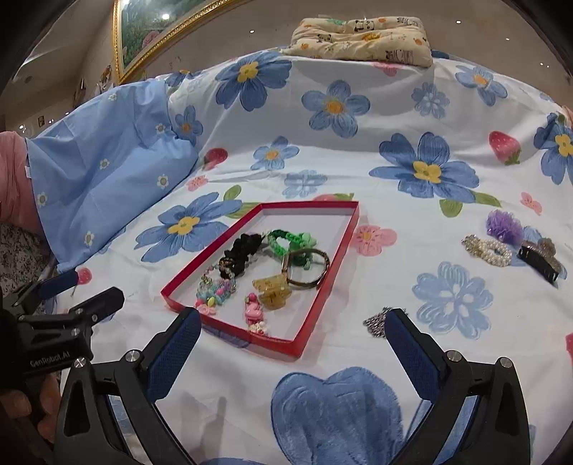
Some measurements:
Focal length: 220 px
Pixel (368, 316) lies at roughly 21 centimetres from the camera.
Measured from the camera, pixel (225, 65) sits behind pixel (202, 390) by 43 centimetres.
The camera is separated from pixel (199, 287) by 29 centimetres.
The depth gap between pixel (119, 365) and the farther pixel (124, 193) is 48 centimetres.
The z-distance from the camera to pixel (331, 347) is 18 centimetres.
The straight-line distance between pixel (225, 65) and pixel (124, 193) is 57 centimetres.
